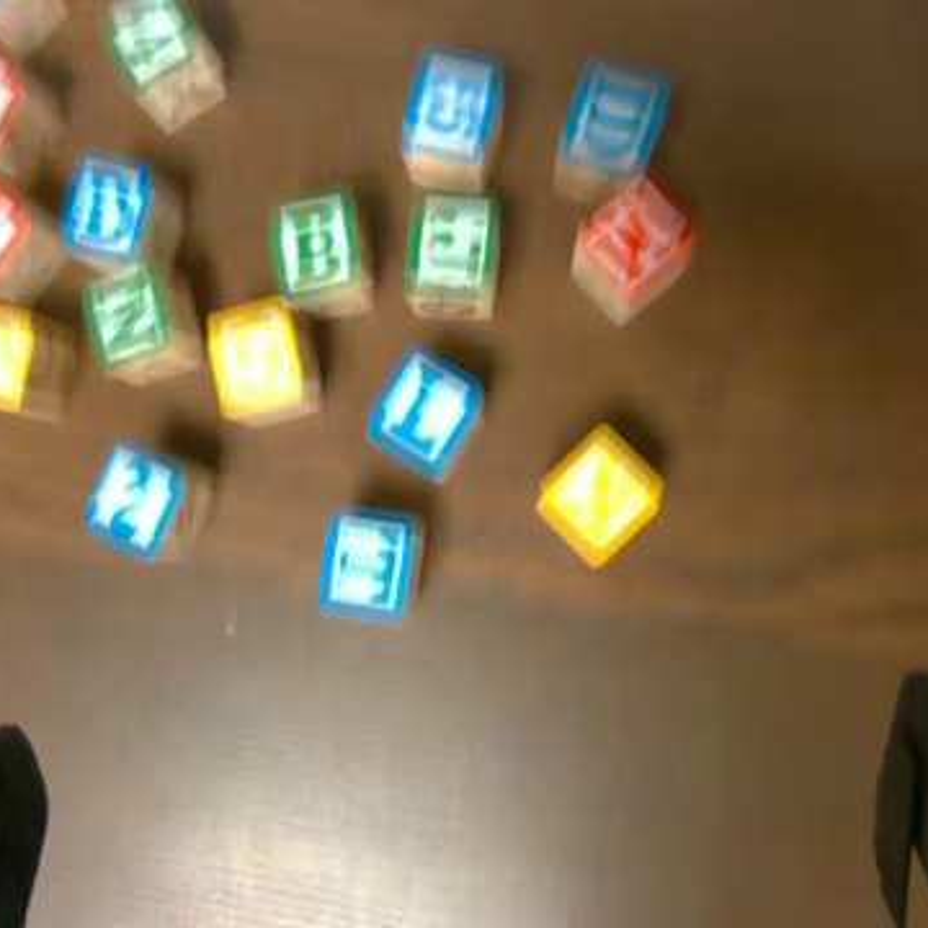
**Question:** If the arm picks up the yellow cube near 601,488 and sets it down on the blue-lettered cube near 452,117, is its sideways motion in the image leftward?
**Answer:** yes

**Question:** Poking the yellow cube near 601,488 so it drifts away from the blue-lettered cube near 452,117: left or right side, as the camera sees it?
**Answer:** left

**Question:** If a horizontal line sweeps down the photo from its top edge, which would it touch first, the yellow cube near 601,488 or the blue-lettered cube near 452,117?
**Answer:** the blue-lettered cube

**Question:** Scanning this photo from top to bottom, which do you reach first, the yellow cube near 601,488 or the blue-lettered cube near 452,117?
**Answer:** the blue-lettered cube

